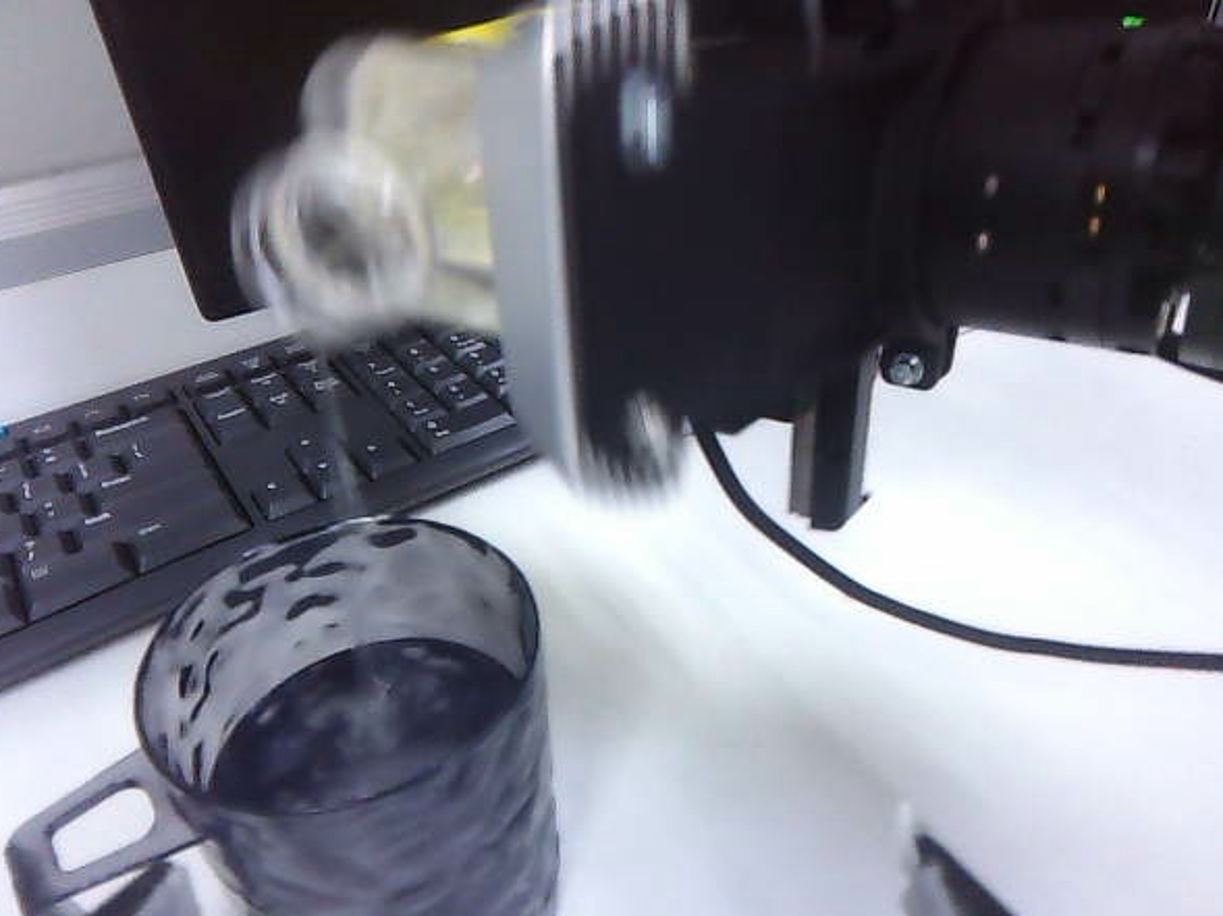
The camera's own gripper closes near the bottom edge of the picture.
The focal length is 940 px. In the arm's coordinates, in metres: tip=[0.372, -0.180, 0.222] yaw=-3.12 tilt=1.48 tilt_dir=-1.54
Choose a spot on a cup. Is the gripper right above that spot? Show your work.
Cup: at (347, 769)
Where the gripper would land: below the image
Offset right in the image ≈ -0.068 m
Offset up in the image ≈ 0.098 m
Image right, in the arm's axes = (cos(yaw), sin(yaw)) = (cos(-3.12), sin(-3.12)) = (-1.000, -0.022)
Image up, in the arm's axes = (-sin(yaw), cos(yaw)) = (0.022, -1.000)
Move = offset right · image right + offset up · image up = -0.068 · (-1.000, -0.022) + 0.098 · (0.022, -1.000) = (0.070, -0.097) m
Goal = tip + move = (0.372, -0.180) + (0.070, -0.097) = (0.442, -0.277) m
Length of the move = √(0.070² + (-0.097)²) = 0.120 m
Lined up (within 0.02 m)? 0.120 ≥ 0.02, so no
